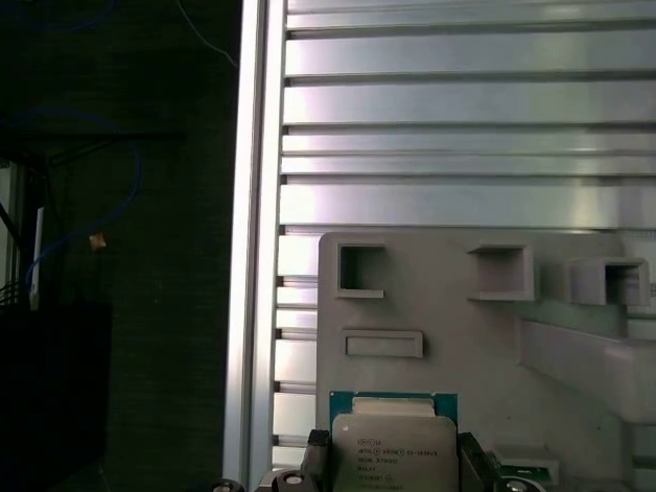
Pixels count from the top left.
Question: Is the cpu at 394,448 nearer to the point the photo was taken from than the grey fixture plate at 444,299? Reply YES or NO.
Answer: YES

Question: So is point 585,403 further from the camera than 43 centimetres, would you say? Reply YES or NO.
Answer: NO

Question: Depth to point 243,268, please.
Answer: about 0.320 metres

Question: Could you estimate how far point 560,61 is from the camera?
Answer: about 0.310 metres

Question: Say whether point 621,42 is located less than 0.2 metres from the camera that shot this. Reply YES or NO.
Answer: NO

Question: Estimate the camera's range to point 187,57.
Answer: about 1.242 metres

